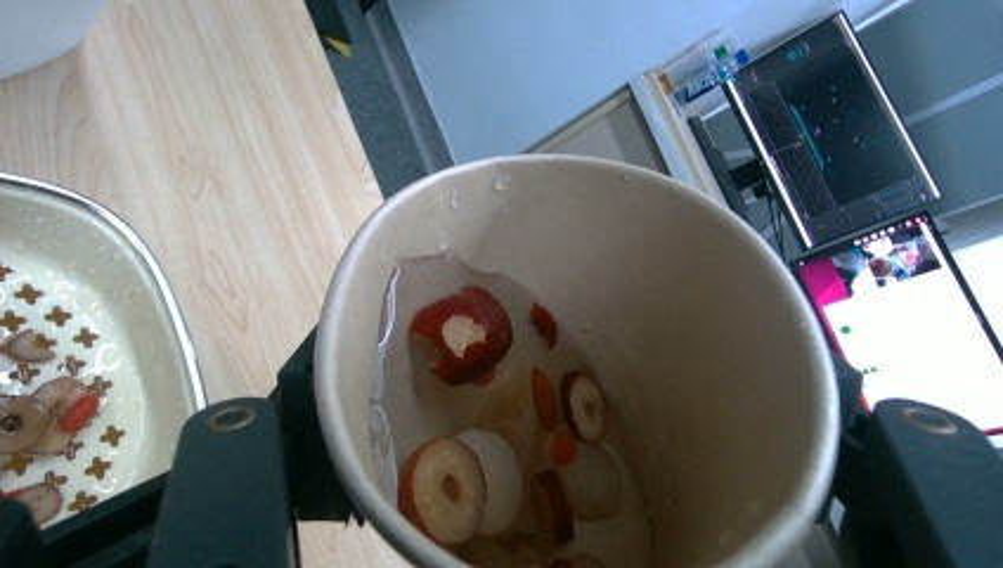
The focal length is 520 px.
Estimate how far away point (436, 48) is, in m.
1.635
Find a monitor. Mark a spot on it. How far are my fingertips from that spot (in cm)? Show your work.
Where the fingertips would meet: at (540, 314), depth ≈ 11.2 cm
Monitor: at (845, 169), depth ≈ 148.0 cm
Forward = object depth - fingertip depth = 148.0 - 11.2 = 136.8 cm
Right of the fingertips ≈ 99.5 cm
Down from the fingertips ≈ -34.0 cm
Distance = √(forward² + right² + down²) = √(136.8² + 99.5² + (-34.0)²) = 172.5 cm
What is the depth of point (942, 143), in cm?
157.0
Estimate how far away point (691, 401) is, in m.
0.100
